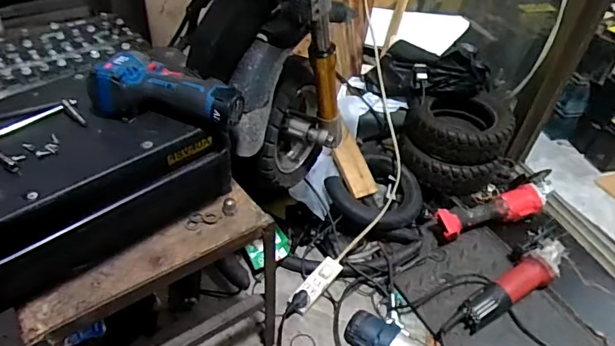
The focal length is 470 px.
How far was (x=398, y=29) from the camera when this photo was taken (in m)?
1.369

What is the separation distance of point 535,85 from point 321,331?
809mm

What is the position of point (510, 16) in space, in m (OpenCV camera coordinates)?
(0.564, -0.434, 1.363)

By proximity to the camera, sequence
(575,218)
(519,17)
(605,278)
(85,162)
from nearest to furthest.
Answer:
(85,162), (605,278), (575,218), (519,17)

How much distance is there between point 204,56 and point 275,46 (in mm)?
107

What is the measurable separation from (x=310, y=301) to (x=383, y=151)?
493 millimetres

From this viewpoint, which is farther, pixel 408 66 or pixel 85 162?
pixel 408 66

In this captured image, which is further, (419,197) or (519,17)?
(519,17)

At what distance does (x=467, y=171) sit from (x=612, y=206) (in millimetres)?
401

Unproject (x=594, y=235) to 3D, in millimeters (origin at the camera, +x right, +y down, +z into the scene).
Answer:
(691, 153, 1168)

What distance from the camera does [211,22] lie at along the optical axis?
2.211ft

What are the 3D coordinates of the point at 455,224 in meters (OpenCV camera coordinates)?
(0.339, 0.119, 1.097)

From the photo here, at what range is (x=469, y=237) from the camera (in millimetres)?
1139

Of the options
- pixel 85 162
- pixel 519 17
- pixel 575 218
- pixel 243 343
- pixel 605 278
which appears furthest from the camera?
pixel 519 17

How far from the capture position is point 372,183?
1.199 m

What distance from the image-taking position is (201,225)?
0.681 m

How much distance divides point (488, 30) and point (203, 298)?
107.9cm

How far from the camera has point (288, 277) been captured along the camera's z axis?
3.548 ft

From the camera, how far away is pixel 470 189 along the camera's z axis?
1.226m

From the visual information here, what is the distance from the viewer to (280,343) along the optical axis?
0.944m

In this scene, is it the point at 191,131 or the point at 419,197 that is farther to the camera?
the point at 419,197

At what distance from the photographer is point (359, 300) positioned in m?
1.044

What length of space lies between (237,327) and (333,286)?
22.9cm
